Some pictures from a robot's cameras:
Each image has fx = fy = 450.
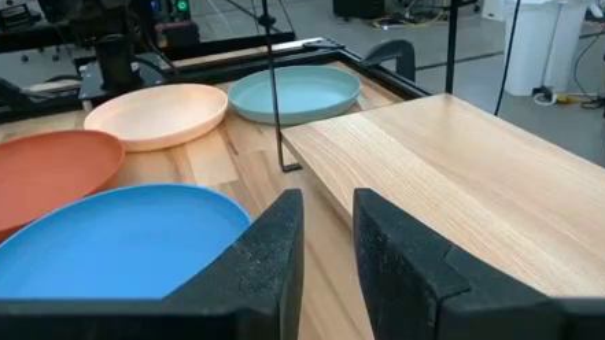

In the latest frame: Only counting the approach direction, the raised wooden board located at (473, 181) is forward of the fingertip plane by 21.8 centimeters.
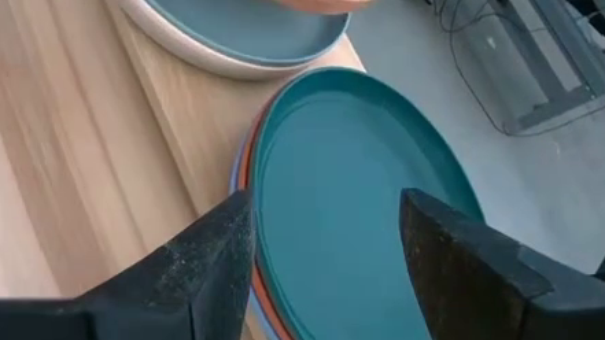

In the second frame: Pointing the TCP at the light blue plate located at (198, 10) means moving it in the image up.
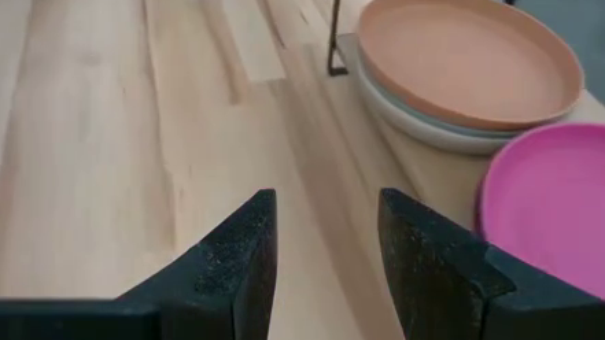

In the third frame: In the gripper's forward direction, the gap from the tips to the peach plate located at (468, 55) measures 31.4 centimeters.
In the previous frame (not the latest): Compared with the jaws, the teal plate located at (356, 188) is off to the right.
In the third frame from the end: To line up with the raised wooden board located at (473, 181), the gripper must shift right.
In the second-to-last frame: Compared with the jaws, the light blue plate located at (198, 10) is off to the left.
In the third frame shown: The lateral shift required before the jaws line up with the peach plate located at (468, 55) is 15.2 centimeters right.
